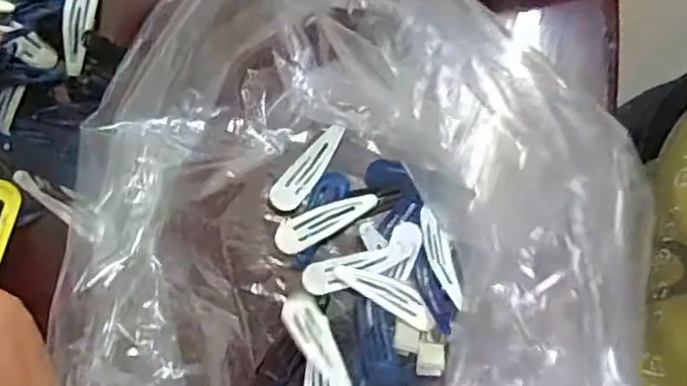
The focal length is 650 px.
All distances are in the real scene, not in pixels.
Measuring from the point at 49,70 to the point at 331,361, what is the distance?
0.178 metres

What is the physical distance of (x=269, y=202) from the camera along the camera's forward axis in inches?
10.85

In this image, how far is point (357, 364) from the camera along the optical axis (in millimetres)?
260

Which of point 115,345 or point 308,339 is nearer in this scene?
point 115,345

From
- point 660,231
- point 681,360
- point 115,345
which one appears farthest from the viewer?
point 660,231

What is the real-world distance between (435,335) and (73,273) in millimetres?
139

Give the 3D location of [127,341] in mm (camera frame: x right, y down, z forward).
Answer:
(-69, 48, 204)

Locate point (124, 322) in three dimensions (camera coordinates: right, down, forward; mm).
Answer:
(-71, 42, 206)

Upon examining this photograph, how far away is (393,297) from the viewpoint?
0.854 ft

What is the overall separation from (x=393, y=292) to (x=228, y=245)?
0.071m

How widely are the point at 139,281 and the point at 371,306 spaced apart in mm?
95

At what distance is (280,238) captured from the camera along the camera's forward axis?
10.70 inches

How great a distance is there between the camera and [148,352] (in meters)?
0.207

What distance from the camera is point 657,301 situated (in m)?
0.257

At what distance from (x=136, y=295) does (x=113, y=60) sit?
0.413 feet

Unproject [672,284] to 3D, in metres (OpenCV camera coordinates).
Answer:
(0.128, 0.036, 0.254)

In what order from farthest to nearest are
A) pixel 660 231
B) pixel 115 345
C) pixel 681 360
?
pixel 660 231, pixel 681 360, pixel 115 345

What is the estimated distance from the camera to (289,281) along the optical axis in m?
0.268

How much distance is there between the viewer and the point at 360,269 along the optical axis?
26.8 cm

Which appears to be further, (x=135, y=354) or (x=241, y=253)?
(x=241, y=253)

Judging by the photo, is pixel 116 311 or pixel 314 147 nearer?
pixel 116 311

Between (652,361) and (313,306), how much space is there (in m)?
0.134

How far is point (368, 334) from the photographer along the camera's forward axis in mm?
260
